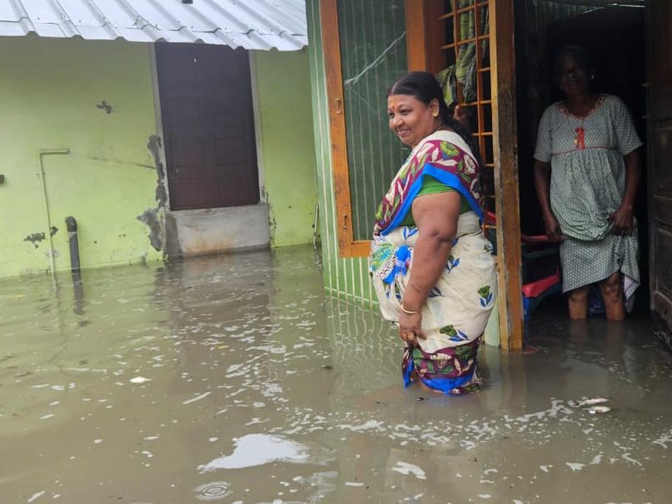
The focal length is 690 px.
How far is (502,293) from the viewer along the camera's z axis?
11.8ft

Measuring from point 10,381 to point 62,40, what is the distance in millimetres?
5182

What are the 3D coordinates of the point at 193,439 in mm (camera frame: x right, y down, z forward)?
(-574, 755, 2824)

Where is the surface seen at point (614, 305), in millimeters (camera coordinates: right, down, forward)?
(1686, 326, 4115)

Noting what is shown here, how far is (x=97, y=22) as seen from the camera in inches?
281

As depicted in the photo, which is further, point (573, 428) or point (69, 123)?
point (69, 123)

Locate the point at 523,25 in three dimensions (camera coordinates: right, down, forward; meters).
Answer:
(1.30, -1.56, 4.72)

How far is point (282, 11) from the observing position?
28.6 ft

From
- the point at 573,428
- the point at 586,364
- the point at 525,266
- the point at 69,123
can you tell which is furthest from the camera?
the point at 69,123

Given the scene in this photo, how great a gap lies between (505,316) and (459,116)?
1.12m

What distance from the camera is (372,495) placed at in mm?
2256

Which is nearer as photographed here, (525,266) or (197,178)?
(525,266)

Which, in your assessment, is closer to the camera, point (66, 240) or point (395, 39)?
point (395, 39)

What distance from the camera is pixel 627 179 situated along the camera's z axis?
153 inches

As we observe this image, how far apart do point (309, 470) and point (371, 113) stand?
2.84 meters

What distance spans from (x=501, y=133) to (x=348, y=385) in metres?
1.46

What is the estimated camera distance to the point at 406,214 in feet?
9.50

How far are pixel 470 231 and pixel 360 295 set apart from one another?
2.29 m

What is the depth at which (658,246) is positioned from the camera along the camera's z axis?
386 cm

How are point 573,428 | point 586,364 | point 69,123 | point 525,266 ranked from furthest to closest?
point 69,123, point 525,266, point 586,364, point 573,428

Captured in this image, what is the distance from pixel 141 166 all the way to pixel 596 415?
22.0ft

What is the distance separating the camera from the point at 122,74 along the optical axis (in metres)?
8.09

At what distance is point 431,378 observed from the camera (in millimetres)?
3097
